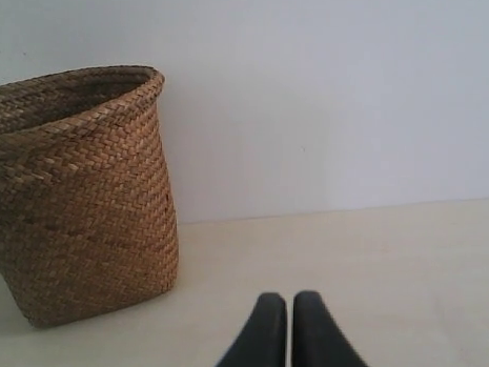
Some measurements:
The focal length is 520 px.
Q1. How far left or right should I steer the arm to line up with the wicker basket seen at (70, 196)? Roughly is fine.
A1. Taken left-right from the claw, the wicker basket seen at (70, 196) is located 21 cm left.

Q2. Still short of the wicker basket seen at (70, 196) after the jaws advance 20 cm straight ahead? Yes or no?
A2. Yes.

